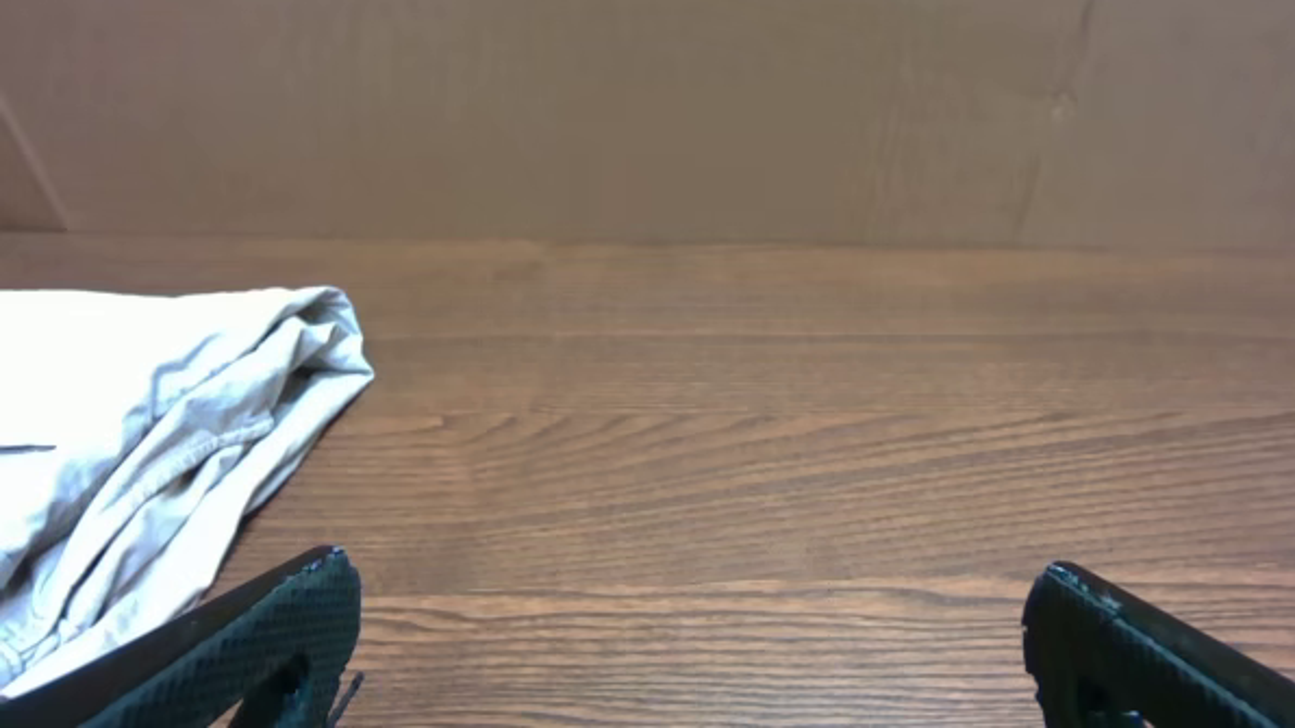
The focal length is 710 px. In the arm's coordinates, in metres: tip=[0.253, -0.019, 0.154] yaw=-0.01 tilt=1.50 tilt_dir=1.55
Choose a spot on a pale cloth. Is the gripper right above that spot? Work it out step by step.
Pale cloth: pixel (170, 394)
Spot straight below the gripper: below the image
Error right in the image ≈ -0.224 m
Error up in the image ≈ 0.189 m
Image right, in the arm's axes = (cos(yaw), sin(yaw)) = (cos(-0.01), sin(-0.01)) = (1.000, -0.010)
Image up, in the arm's axes = (-sin(yaw), cos(yaw)) = (0.010, 1.000)
Move = error right × image right + error up × image up = -0.224 × (1.000, -0.010) + 0.189 × (0.010, 1.000) = (-0.222, 0.191) m
Goal = tip + move = (0.253, -0.019) + (-0.222, 0.191) = (0.031, 0.172) m
Distance to move = √((-0.222)² + 0.191²) = 0.293 m
Lined up (within 0.02 m)? 0.293 ≥ 0.02, so no
